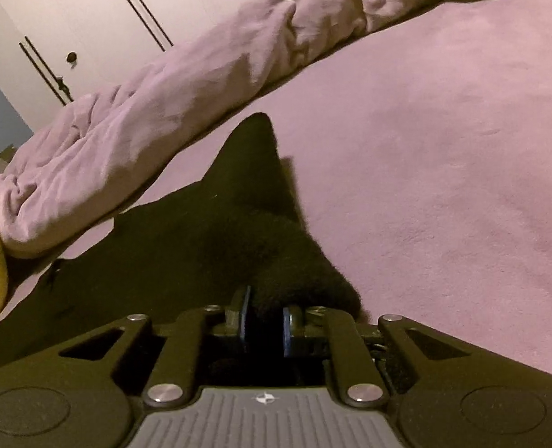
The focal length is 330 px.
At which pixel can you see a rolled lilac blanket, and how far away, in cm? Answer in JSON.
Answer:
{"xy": [179, 101], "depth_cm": 46.2}

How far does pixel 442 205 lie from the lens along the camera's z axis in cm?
16.8

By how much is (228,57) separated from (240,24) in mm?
67

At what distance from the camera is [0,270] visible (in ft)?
1.645

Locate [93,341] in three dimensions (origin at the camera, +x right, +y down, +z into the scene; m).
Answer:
(-0.046, 0.031, 0.074)

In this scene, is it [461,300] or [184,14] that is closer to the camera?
[461,300]

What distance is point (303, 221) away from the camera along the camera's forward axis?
0.226m

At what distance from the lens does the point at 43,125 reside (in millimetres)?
1980

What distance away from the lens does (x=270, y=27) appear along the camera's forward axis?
44.8 cm

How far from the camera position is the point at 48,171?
561 millimetres

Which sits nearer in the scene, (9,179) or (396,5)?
(396,5)

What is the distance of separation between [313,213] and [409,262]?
0.084m

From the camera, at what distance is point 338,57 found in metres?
0.433

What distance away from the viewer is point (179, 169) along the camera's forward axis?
1.459 feet

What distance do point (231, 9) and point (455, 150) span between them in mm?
1977

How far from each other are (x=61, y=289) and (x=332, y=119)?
1.226 feet

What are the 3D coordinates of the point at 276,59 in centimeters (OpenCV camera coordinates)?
(0.2, -24.5, 46.3)

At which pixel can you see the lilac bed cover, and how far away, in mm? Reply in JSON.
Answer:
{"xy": [464, 179], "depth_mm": 169}

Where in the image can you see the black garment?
[188,243]

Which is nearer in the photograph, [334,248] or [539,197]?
[539,197]
